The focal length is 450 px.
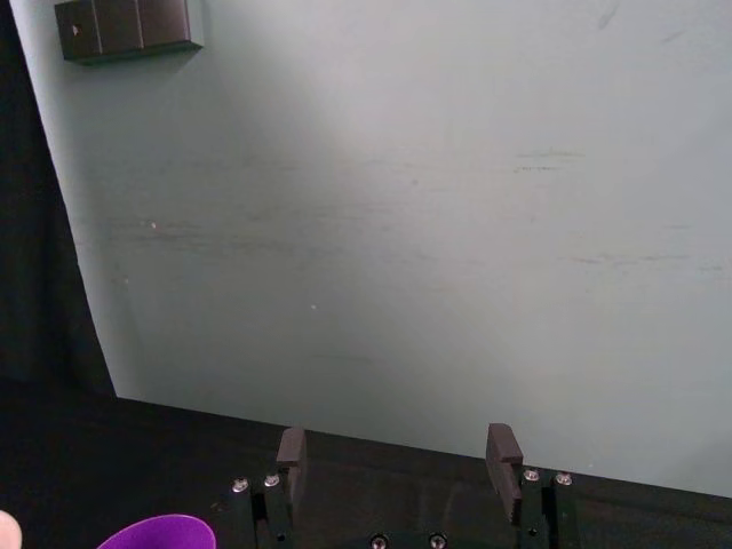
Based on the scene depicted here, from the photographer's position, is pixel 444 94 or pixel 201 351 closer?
pixel 444 94

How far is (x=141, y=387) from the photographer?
956 millimetres

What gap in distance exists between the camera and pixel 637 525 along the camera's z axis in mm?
339

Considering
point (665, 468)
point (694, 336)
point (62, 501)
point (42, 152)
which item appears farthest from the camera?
point (42, 152)

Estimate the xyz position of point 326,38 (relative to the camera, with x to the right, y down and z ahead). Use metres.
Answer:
(-0.058, -0.355, 0.670)

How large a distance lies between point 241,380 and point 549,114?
692mm

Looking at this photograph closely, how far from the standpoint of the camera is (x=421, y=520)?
1.157ft

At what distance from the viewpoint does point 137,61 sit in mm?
777

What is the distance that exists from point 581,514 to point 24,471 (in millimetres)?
503

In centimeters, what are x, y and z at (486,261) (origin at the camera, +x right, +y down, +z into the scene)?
(18.0, -2.1, 66.9)

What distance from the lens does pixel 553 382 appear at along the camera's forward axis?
0.68 m

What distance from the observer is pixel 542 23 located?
579 millimetres

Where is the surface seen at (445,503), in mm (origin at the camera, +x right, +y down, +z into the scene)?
(66, 188, 369)

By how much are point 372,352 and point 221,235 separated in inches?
13.33

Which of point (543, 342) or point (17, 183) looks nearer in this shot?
point (543, 342)

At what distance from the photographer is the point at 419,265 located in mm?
703

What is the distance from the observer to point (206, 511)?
0.37 m

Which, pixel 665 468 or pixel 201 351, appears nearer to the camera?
pixel 665 468

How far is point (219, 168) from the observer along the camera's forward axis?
77.4 centimetres

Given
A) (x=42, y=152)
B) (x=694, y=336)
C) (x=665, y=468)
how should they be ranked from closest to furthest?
(x=694, y=336), (x=665, y=468), (x=42, y=152)

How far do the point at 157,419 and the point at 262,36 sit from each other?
0.58 metres

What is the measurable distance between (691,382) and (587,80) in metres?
0.44

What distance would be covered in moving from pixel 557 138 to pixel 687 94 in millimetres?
153
